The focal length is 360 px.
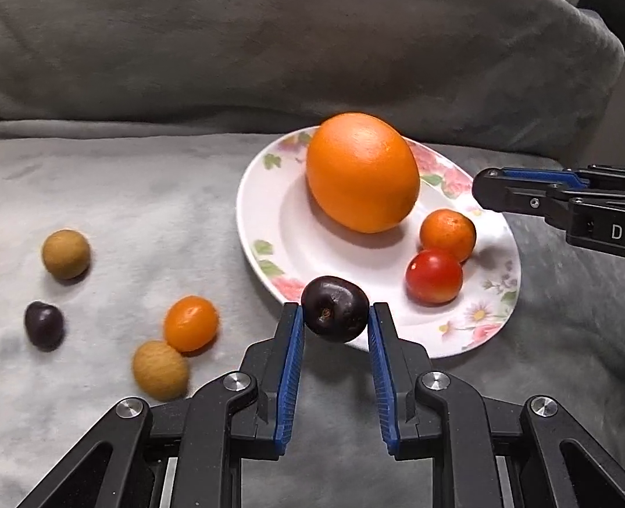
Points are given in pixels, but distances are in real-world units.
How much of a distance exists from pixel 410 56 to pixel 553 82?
0.617ft

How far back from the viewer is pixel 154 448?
0.224 ft

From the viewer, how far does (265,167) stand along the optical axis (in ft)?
0.701

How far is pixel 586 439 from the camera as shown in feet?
0.168

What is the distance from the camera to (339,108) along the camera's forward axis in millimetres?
280

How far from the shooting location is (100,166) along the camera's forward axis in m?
0.219

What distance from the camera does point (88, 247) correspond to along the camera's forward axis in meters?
0.170

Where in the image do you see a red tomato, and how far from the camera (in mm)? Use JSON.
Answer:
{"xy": [434, 277], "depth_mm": 189}

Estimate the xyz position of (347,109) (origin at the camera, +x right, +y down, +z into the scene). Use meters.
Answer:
(0.029, -0.121, 0.283)

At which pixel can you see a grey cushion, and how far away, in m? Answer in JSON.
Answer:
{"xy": [227, 10], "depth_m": 0.186}

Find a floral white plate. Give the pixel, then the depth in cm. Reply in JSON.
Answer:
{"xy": [285, 236], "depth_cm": 20.3}

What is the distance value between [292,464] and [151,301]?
0.350 ft

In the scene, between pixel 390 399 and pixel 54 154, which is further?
pixel 54 154

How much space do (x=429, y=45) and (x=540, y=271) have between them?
0.206 metres

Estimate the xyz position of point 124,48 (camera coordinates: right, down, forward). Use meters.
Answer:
(-0.132, -0.135, 0.190)

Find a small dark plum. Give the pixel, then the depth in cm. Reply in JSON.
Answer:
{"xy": [44, 325], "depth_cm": 13.6}

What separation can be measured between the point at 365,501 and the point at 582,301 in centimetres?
23.8

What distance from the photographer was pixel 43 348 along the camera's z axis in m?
0.141

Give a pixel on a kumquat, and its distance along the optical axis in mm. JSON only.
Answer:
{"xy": [190, 324], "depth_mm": 156}

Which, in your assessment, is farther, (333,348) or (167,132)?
(167,132)

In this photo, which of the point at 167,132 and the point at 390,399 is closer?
the point at 390,399

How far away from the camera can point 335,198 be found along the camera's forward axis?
20.1cm

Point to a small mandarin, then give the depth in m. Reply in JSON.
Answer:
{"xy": [448, 235], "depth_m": 0.204}
